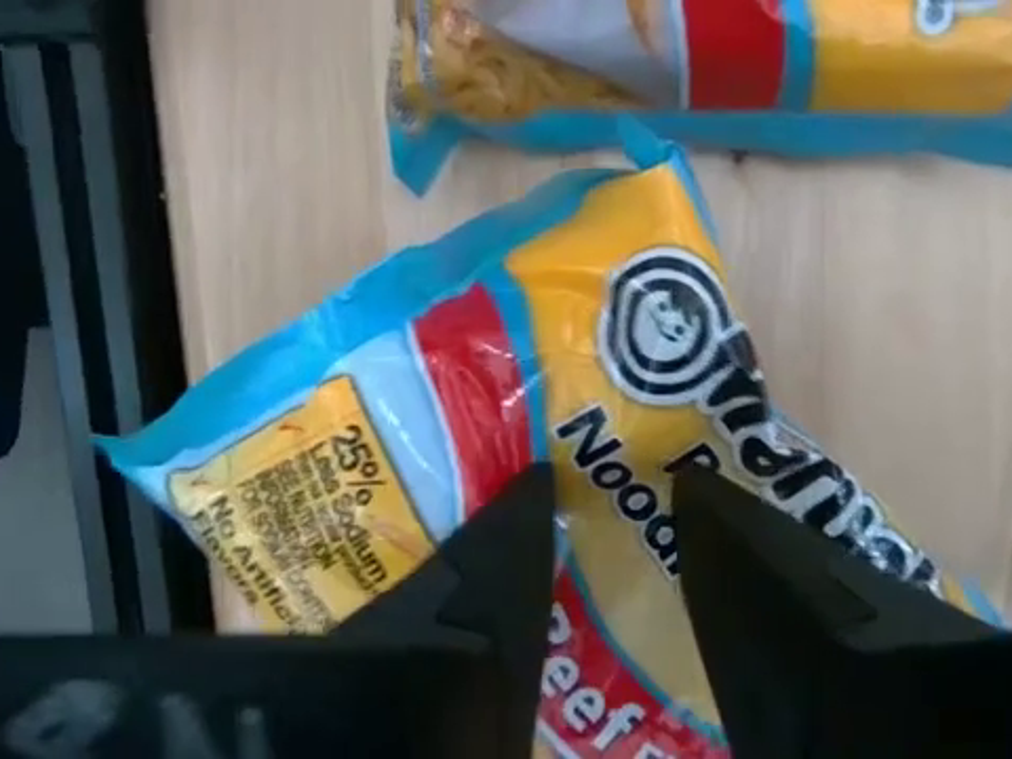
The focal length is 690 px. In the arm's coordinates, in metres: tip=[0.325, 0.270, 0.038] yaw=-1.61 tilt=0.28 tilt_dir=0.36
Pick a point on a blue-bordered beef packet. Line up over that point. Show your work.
Blue-bordered beef packet: at (433, 399)
Where the gripper would land: (621, 494)
Gap right in the picture ~ -0.027 m
Gap up in the picture ~ 0.017 m
Picture right, in the arm's axes = (cos(yaw), sin(yaw)) = (cos(-1.61), sin(-1.61)) = (-0.039, -0.999)
Picture up, in the arm's axes = (-sin(yaw), cos(yaw)) = (0.999, -0.039)
Move = gap right * picture right + gap up * picture up = -0.027 * (-0.039, -0.999) + 0.017 * (0.999, -0.039) = (0.018, 0.026) m
Target = tip + move = (0.325, 0.270) + (0.018, 0.026) = (0.343, 0.296) m
Length of the move = sqrt(0.018**2 + 0.026**2) = 0.032 m
Lined up to begin with (within 0.02 m)? 0.032 >= 0.02, so no
